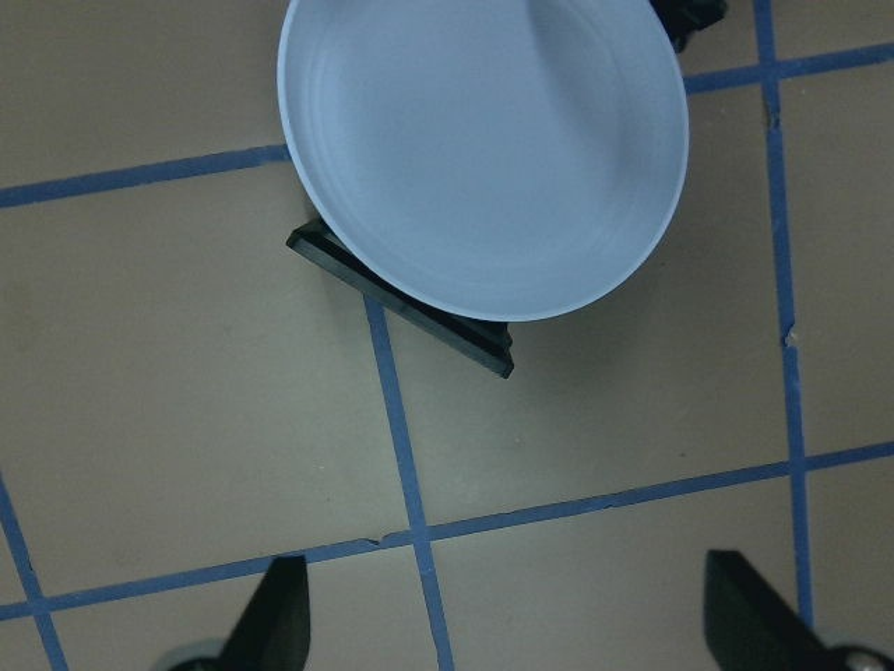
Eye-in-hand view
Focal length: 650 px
find the forward offset of the plate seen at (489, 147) from the fingertips along the tool axis 0.190 m
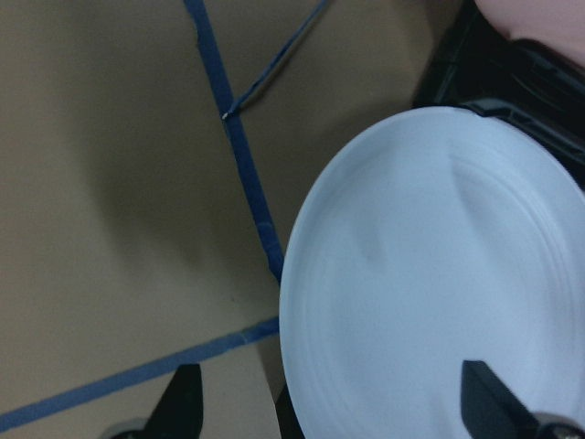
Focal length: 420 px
find the forward offset of the plate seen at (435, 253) from the fingertips along the tool axis 0.083 m
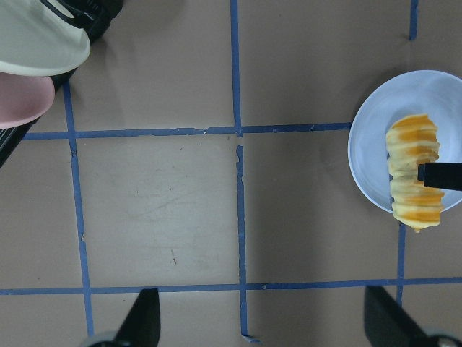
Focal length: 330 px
find the forward offset of the plate seen at (429, 92) from the fingertips along the tool axis 0.323 m
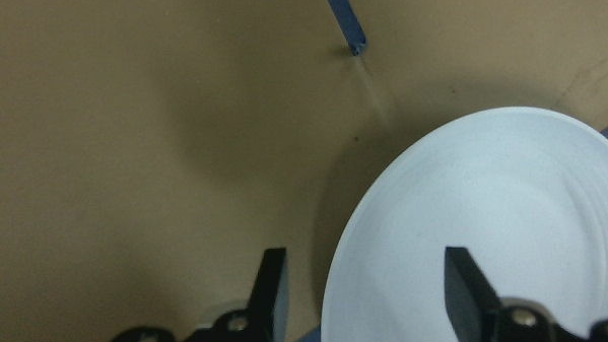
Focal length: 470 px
find the forward offset of the plate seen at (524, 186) from the fingertips along the tool axis 0.108 m
